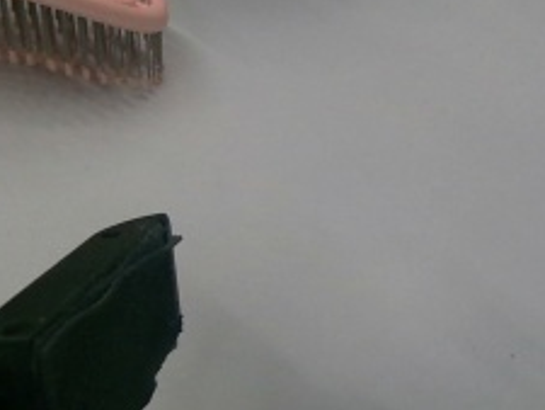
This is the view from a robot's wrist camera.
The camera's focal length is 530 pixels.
Roughly how far is point (265, 103) from point (102, 88) in the actual scene?
1: 9.1 cm
2: 3.6 cm
3: 5.7 cm
3
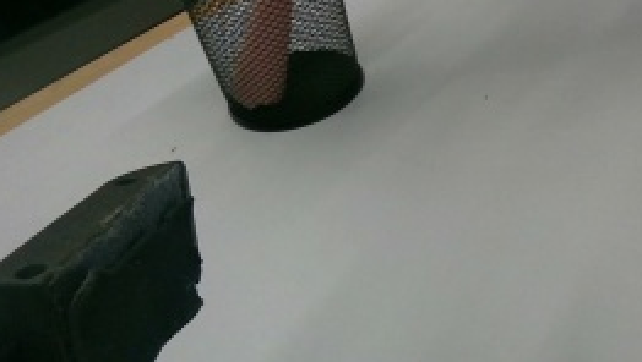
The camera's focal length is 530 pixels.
Roughly how far is point (449, 11) from point (604, 45) in the actual scene?
1: 2.9 cm
2: 5.9 cm
3: 11.8 cm
4: 23.9 cm
3
